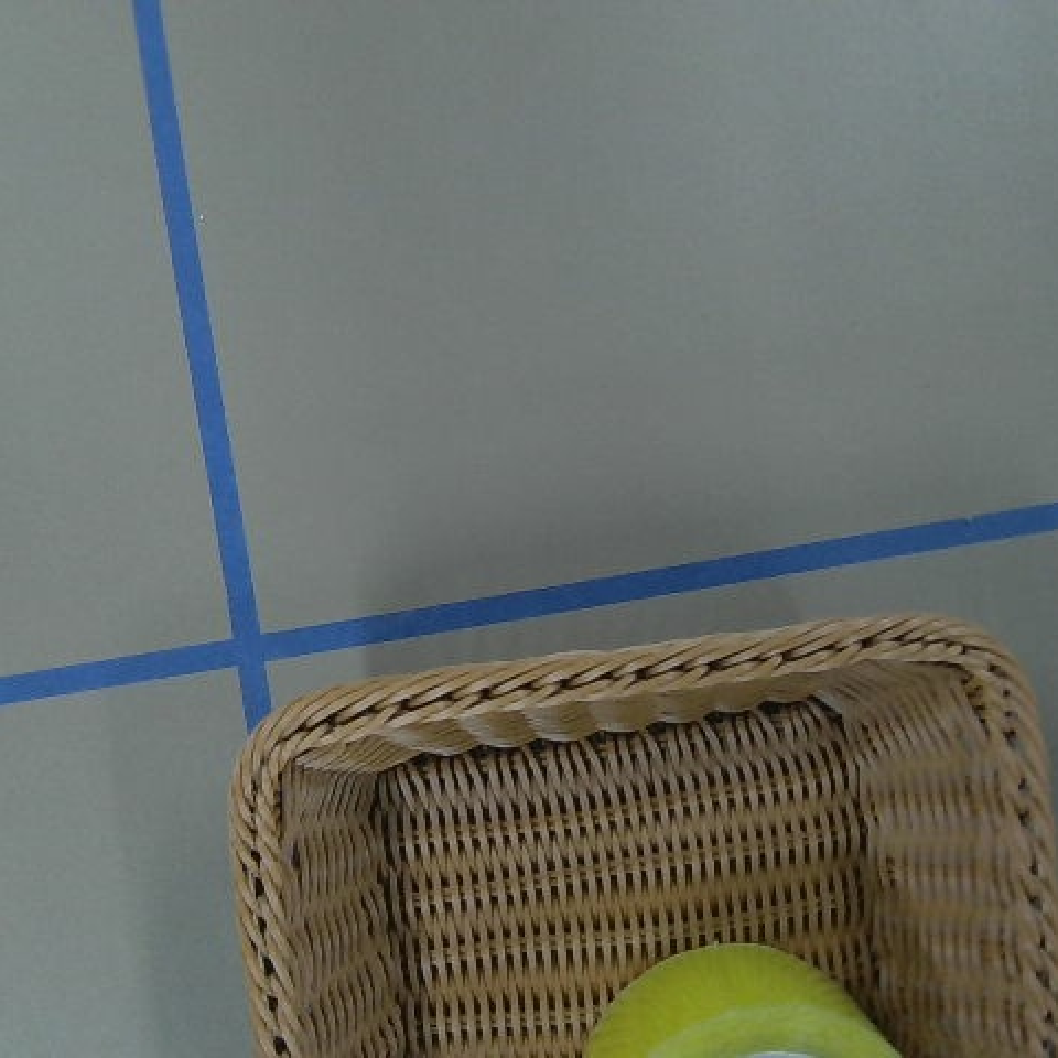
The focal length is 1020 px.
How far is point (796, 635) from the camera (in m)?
0.308
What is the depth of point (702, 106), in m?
0.381
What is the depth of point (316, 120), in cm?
37.8
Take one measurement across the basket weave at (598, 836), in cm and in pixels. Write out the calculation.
Physical span ≈ 24.9 cm
Opposite edges: (232, 836), (1052, 836)
Apparent span = 1052 - 232 = 820 px
